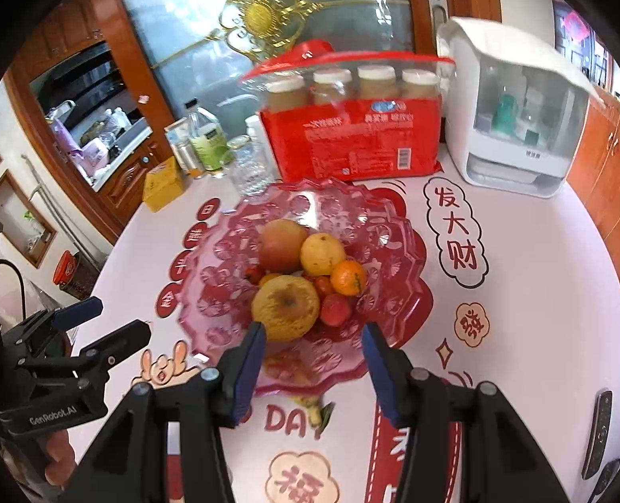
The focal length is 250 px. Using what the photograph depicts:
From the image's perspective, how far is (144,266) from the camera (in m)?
0.41

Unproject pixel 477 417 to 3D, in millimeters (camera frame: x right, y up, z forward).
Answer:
(54, -53, 50)

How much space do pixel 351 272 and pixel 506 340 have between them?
213 millimetres

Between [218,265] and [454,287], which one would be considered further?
[218,265]

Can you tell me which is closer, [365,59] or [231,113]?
[365,59]

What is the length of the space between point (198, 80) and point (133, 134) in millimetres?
1180

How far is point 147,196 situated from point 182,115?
0.772 feet

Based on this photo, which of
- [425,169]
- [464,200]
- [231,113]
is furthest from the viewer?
[231,113]

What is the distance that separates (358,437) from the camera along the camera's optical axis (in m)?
0.19

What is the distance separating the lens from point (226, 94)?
1.535 feet

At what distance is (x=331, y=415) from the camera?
0.21 meters

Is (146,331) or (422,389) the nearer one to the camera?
(422,389)

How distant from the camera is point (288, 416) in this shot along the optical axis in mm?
216

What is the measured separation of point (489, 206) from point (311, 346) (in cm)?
36.1

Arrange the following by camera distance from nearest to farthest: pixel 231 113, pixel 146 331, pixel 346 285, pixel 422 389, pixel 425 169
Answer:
pixel 422 389 → pixel 146 331 → pixel 346 285 → pixel 425 169 → pixel 231 113

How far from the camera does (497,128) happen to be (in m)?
0.28

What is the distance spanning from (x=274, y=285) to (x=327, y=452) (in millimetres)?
187

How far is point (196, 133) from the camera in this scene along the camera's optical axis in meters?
0.44

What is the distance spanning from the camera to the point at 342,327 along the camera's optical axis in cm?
24.8

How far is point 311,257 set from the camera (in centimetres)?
27.5

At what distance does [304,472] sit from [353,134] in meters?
0.44

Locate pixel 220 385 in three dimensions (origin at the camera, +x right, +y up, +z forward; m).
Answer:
(-0.032, -0.046, 0.071)

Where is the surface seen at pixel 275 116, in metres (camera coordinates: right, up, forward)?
(-0.051, 0.199, 0.316)
